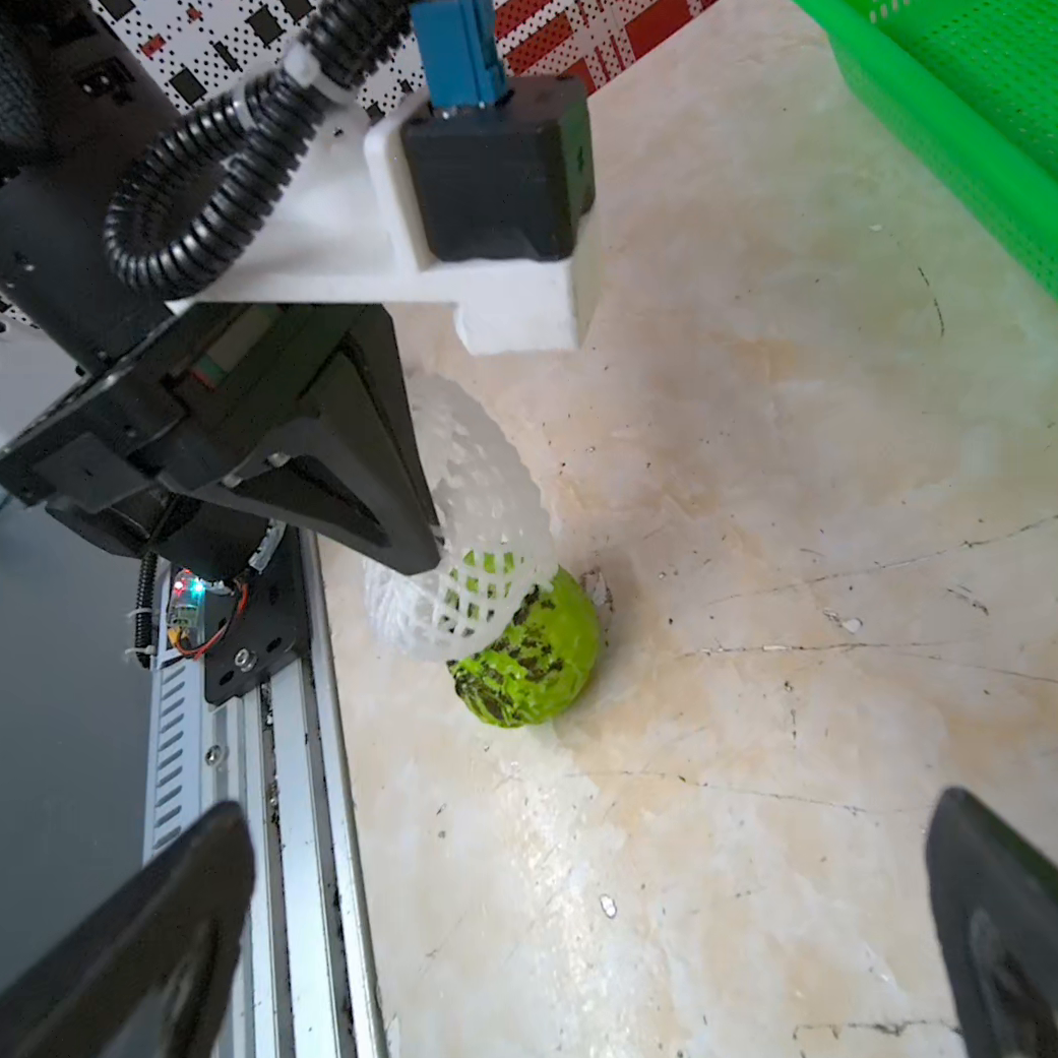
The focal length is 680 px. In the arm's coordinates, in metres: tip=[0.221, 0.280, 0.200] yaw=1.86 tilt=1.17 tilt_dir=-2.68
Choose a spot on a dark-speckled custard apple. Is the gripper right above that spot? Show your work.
Dark-speckled custard apple: pixel (530, 652)
Spot straight below the gripper: (793, 966)
Error right in the image ≈ -0.078 m
Error up in the image ≈ 0.096 m
Image right, in the arm's axes = (cos(yaw), sin(yaw)) = (cos(1.86), sin(1.86)) = (-0.285, 0.958)
Image up, in the arm's axes = (-sin(yaw), cos(yaw)) = (-0.958, -0.285)
Move = error right * image right + error up * image up = -0.078 * (-0.285, 0.958) + 0.096 * (-0.958, -0.285) = (-0.070, -0.102) m
Target = tip + move = (0.221, 0.280) + (-0.070, -0.102) = (0.151, 0.178) m
Distance to move = sqrt((-0.070)^2 + (-0.102)^2) = 0.124 m
Lined up (within 0.02 m)? 0.124 >= 0.02, so no
